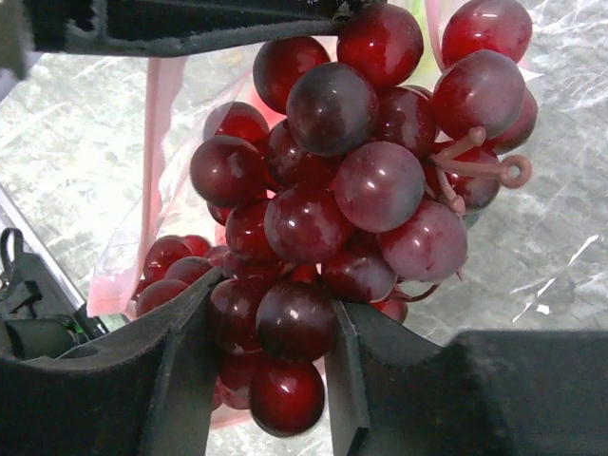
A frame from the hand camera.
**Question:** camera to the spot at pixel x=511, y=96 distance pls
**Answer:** 10.6 cm

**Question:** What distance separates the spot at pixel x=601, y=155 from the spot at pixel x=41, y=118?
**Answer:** 50.2 cm

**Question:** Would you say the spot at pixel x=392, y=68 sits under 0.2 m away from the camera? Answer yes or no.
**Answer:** yes

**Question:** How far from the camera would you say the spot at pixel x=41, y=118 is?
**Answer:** 41.4 cm

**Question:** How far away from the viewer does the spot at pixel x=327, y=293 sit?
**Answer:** 11.2 cm

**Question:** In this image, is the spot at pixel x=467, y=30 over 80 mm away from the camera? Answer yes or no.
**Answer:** yes

